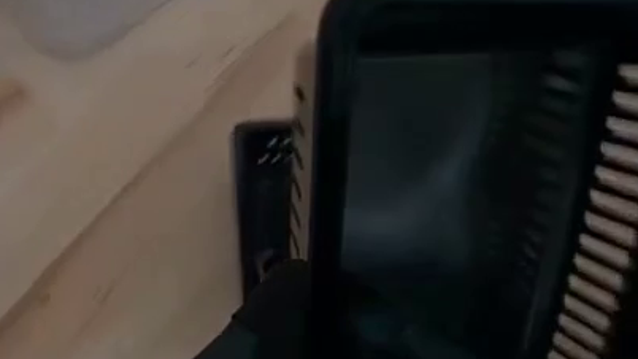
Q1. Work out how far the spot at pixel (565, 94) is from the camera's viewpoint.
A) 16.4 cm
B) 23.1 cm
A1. A) 16.4 cm

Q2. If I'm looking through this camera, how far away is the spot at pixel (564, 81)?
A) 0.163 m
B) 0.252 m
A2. A) 0.163 m

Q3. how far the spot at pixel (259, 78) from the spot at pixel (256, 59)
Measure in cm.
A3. 1.2 cm.

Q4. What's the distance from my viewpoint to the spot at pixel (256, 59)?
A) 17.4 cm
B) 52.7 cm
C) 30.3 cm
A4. C) 30.3 cm

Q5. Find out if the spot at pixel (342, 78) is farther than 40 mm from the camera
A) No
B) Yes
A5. B) Yes

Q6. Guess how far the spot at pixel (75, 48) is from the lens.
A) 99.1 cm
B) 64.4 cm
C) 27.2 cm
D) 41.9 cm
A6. C) 27.2 cm

